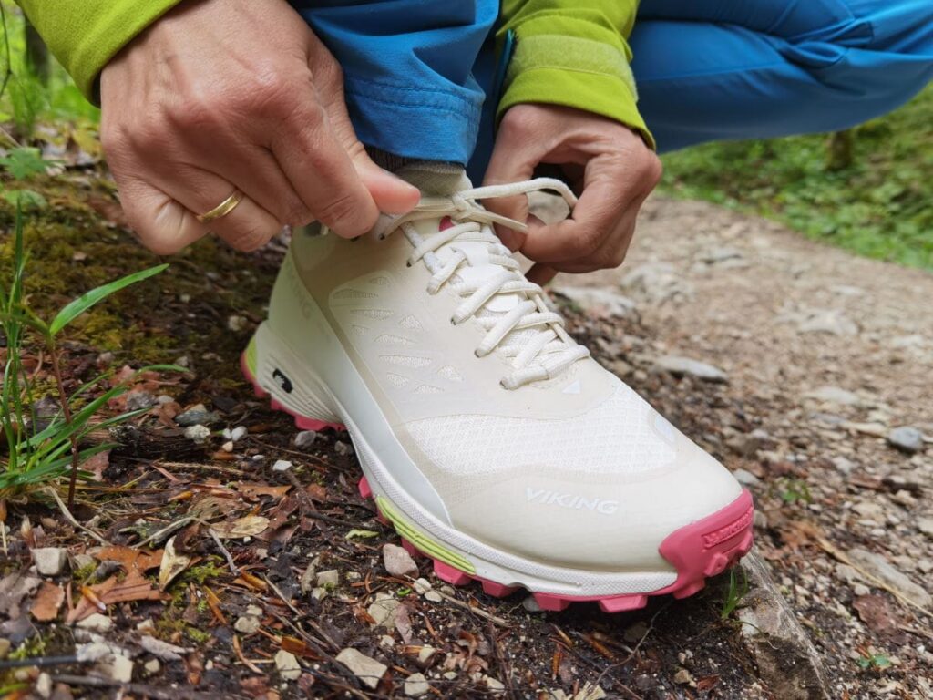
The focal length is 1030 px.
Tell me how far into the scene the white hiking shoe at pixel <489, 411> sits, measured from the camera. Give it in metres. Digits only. 0.372
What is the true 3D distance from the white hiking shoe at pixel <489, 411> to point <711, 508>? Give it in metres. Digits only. 0.085
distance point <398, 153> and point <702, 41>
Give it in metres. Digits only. 0.254
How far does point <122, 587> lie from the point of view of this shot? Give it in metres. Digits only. 0.324
